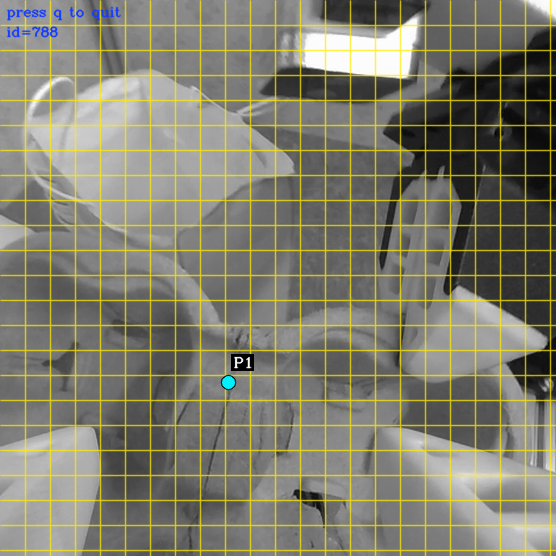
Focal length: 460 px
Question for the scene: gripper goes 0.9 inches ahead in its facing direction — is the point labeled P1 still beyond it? Yes
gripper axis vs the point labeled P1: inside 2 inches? Yes
